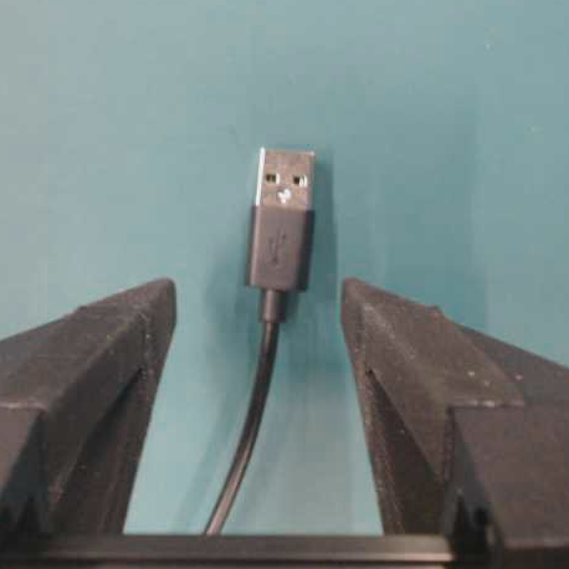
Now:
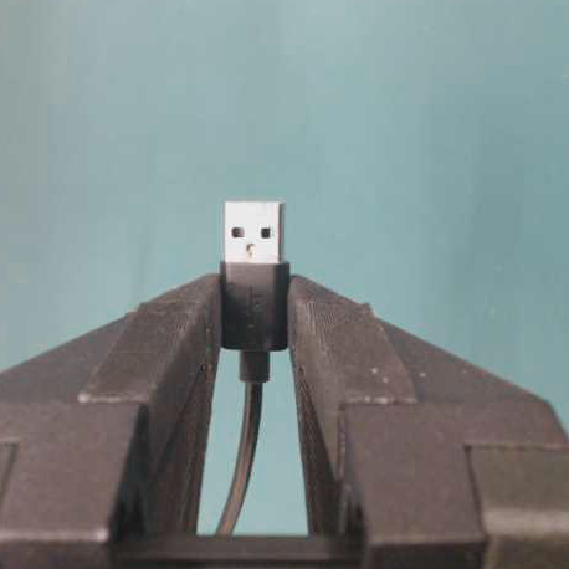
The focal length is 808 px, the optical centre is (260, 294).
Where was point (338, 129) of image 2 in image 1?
[323, 9]
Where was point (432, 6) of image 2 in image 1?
out of view
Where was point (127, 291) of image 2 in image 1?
[30, 270]
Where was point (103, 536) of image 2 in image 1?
on the gripper
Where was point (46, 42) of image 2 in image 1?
out of view
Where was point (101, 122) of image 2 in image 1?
out of view
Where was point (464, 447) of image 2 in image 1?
on the gripper
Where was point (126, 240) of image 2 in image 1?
[22, 196]
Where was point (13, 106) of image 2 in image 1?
out of view
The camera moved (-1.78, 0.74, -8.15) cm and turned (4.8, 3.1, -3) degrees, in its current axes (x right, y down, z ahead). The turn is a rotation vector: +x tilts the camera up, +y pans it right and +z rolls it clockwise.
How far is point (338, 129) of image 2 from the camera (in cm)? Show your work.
Match in image 1: (323, 9)
Lens distortion: small
Corrected for the turn = (323, 9) rotated by (-4.8, -3.1, 3) degrees = (291, 86)
Disparity in x = 291 - 338 = -47 px
Pixels from centre = 291 - 260 = 31 px
Depth = (focal length * move right - pixels from centre * move ahead) / disparity = (808 * (-1.78) - 31 * (-8.15)) / (-47) = (-1438.24 - (-252.65)) / (-47) = -1185.59 / (-47) = 25.2 cm
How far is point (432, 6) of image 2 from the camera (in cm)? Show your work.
Match in image 1: out of view, so can't triangulate
Estimated depth: about 24.8 cm
